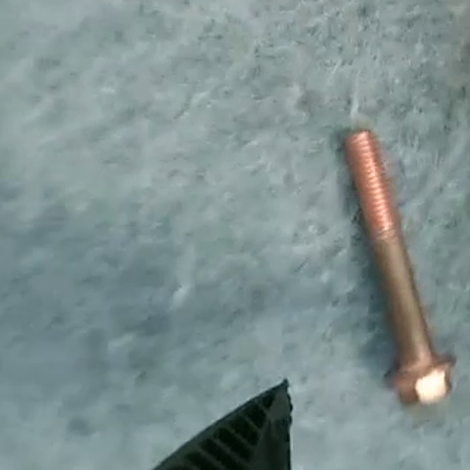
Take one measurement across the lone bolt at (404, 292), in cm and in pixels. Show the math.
Real size ≈ 7.5 cm
Edges: (373, 134), (427, 402)
Size in pixels = √((427 - 373)² + (402 - 134)²) = 273 px
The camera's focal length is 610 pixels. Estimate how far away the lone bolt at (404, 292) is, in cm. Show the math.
Depth = focal length × real size / size in pixels = 610 × 7.5 / 273 = 16.8 cm
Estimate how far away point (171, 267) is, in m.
0.176
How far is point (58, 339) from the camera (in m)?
0.178
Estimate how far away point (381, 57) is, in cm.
17.1
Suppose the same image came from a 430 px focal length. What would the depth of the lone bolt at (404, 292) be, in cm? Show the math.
Depth = focal length × real size / size in pixels = 430 × 7.5 / 273 = 11.8 cm
